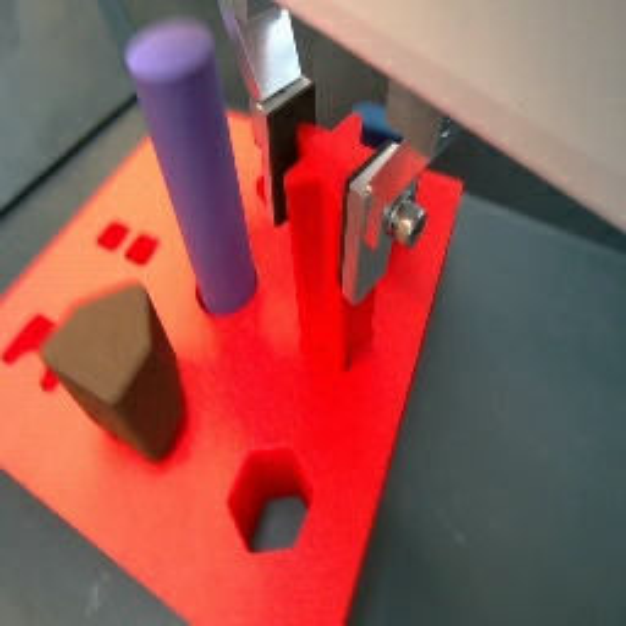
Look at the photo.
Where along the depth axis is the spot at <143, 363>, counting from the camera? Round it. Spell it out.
Fourteen centimetres.
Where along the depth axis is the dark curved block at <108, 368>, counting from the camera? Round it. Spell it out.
Thirteen centimetres.
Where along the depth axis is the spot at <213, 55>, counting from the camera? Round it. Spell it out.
Fourteen centimetres.
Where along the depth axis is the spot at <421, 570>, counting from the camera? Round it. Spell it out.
Nineteen centimetres.
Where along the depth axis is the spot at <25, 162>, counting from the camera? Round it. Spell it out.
Thirty-five centimetres.
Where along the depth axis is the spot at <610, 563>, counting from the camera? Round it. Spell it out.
Eighteen centimetres.
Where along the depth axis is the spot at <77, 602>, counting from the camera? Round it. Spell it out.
Nineteen centimetres.
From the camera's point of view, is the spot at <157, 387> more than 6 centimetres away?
Yes.
